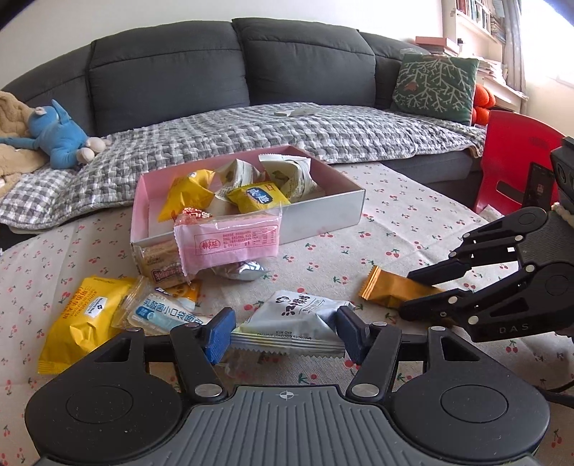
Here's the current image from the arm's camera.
Query: Is pixel column 366, row 62 farther from the camera than pixel column 450, row 109? Write 1 for yes and 0 for no.
Result: 1
Query: Range to pixel column 140, row 132 (inches)? Roughly is fine. Just the number.
Result: 24
Query: Report the depth value at pixel column 308, row 149. (Unit: inches) Roughly is fine. Just the number.
Result: 18
Query: Which lies at a shorter distance from the camera: pixel column 92, row 129 or pixel column 220, row 226?
Result: pixel column 220, row 226
Query: For this image, determine the depth of pixel column 459, row 213. (Unit: inches) Roughly is fine. Just the number.
Result: 14
